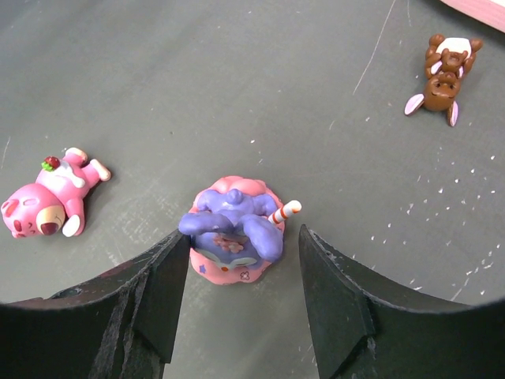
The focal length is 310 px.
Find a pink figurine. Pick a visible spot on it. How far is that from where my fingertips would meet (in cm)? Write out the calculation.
Where the fingertips would meet: pixel (244, 234), depth ≈ 14.9 cm
Pink figurine: pixel (37, 209), depth ≈ 18.2 cm
Ahead = object depth − fingertip depth = 18.2 − 14.9 = 3.3 cm
Right of the fingertips ≈ -12.4 cm
Down from the fingertips ≈ -1.0 cm
Total distance = √(ahead² + right² + down²) = √(3.3² + (-12.4)² + (-1.0)²) = 12.9 cm
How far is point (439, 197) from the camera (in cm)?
18.4
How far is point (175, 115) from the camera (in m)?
0.227
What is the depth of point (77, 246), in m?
0.204
